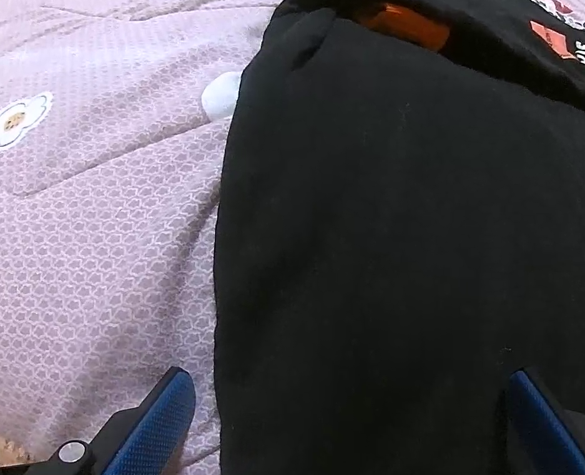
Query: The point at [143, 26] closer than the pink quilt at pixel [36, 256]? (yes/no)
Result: no
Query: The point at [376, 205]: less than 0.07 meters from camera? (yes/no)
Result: no
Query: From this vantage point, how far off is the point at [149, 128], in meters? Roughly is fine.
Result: Depth: 0.14 meters.
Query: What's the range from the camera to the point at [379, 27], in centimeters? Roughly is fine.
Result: 20 centimeters from the camera.
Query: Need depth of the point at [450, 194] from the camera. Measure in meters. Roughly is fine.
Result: 0.13 meters, roughly.
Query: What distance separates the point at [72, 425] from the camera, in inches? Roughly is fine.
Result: I'd say 4 inches.
